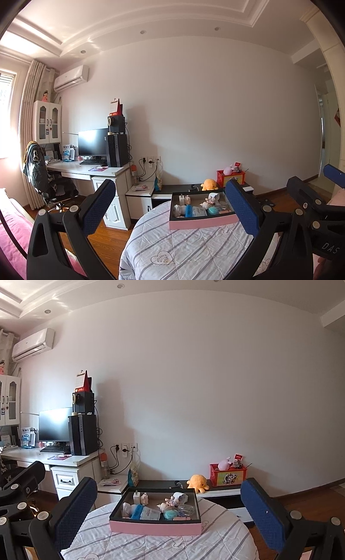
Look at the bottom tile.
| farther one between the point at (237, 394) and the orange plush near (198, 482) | point at (237, 394) |
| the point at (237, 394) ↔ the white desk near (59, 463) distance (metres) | 1.80 |
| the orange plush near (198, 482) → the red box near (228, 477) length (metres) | 0.31 |
